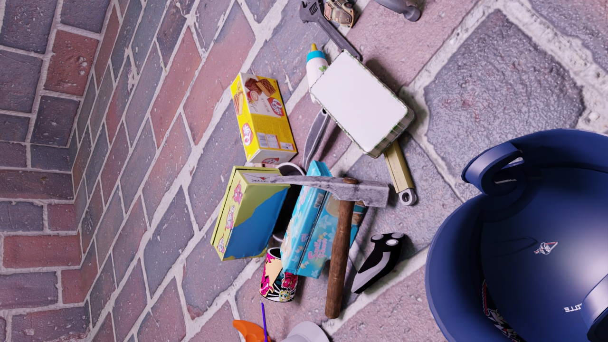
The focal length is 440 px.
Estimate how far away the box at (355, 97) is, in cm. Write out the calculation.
Opposite edges: (325, 70), (394, 139)
True span across the view: about 18.6 cm
Apparent span = sqrt((394 - 325)^2 + (139 - 70)^2) = 98 px
Depth = focal length * true span / apparent span = 440 * 18.6 / 98 = 83.5 cm
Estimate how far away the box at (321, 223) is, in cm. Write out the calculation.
Opposite edges: (324, 163), (285, 271)
True span across the view: about 23.9 cm
Apparent span = sqrt((324 - 285)^2 + (271 - 163)^2) = 115 px
Depth = focal length * true span / apparent span = 440 * 23.9 / 115 = 91.4 cm
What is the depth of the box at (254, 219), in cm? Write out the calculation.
Opposite edges: (264, 167), (236, 259)
True span across the view: about 22.3 cm
Apparent span = sqrt((264 - 236)^2 + (259 - 167)^2) = 96 px
Depth = focal length * true span / apparent span = 440 * 22.3 / 96 = 102.2 cm
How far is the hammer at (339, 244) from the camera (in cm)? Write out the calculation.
Opposite edges: (328, 176), (328, 318)
True span across the view: about 27.5 cm
Apparent span = 318 - 176 = 142 px
Depth = focal length * true span / apparent span = 440 * 27.5 / 142 = 85.2 cm
